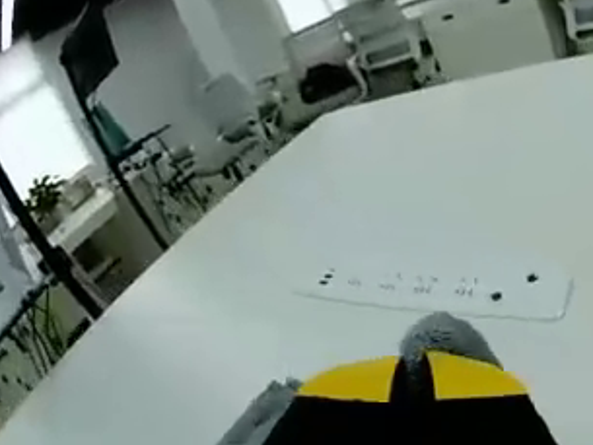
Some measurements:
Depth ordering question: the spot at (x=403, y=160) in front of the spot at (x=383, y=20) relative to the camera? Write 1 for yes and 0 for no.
1
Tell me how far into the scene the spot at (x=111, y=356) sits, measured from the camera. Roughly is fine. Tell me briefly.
Estimated at 584 millimeters.
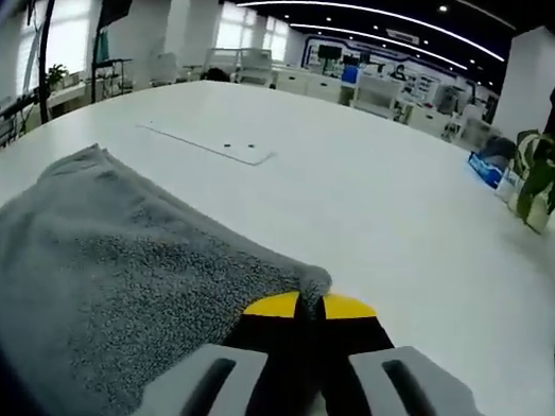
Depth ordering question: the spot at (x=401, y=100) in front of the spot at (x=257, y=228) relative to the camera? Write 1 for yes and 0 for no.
0
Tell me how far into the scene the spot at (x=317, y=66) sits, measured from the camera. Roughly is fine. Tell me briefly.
Estimated at 4881 millimeters.
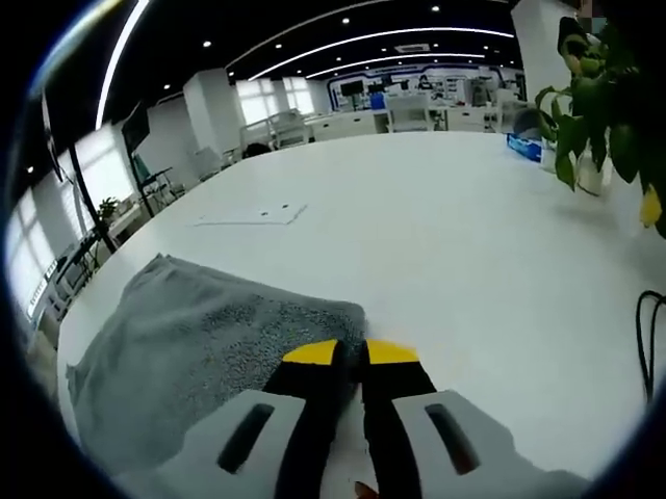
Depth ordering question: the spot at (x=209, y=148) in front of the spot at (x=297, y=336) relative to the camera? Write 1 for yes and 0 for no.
0
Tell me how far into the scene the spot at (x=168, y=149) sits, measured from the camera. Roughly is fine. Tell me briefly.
Estimated at 3277 millimeters.
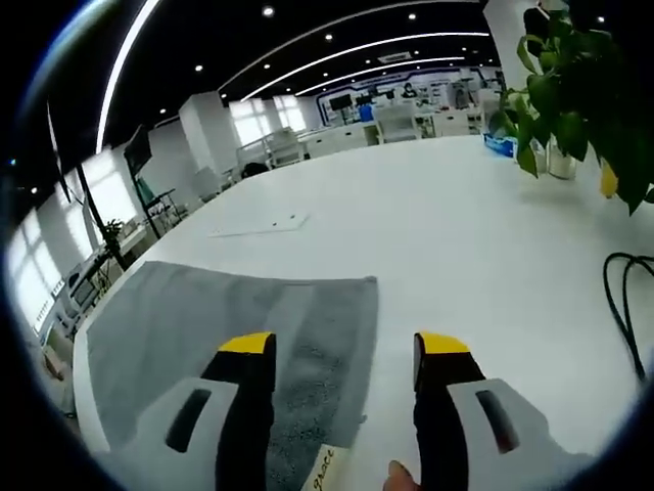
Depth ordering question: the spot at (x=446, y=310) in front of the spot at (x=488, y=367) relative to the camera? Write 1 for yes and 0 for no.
0
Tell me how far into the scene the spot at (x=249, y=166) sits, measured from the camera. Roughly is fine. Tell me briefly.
Estimated at 2463 millimeters.
